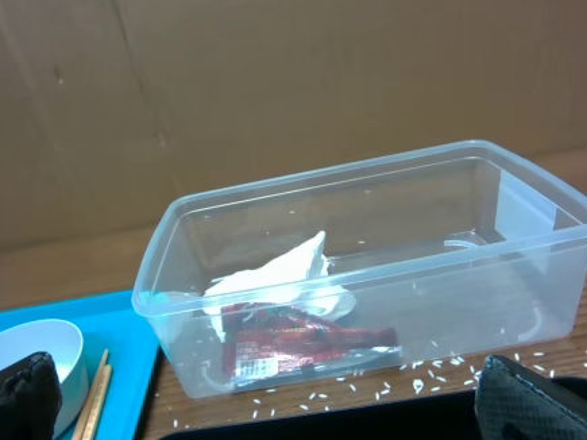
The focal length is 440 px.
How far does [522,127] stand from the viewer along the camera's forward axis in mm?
614

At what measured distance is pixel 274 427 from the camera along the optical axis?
10.23 inches

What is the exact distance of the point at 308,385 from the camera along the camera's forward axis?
0.330m

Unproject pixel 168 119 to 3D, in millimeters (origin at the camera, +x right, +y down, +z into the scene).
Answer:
(-170, -135, 579)

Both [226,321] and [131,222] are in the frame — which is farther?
[131,222]

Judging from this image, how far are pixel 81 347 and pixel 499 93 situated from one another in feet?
1.879

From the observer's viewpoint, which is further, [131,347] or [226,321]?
[131,347]

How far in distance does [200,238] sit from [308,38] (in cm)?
28.6

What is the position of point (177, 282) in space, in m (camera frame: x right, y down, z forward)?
(-0.102, 0.055, 0.379)

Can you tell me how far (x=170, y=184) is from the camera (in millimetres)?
623

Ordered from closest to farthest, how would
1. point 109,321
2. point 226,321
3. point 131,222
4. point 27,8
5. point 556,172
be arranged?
point 226,321
point 109,321
point 27,8
point 556,172
point 131,222

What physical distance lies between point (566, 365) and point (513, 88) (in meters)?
0.401

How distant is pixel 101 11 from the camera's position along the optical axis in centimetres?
51.3

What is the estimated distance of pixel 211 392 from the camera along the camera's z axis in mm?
331

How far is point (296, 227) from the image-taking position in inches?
17.93

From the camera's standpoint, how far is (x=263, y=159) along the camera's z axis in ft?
2.014

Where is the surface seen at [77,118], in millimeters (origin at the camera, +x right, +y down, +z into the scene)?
(-292, -138, 570)

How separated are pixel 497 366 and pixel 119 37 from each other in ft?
1.865

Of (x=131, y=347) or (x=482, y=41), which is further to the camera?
(x=482, y=41)

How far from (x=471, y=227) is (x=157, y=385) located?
0.345m

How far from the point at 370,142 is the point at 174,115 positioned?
26.9 cm

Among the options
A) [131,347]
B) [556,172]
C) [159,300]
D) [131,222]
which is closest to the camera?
[159,300]

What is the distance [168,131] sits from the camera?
23.11 inches
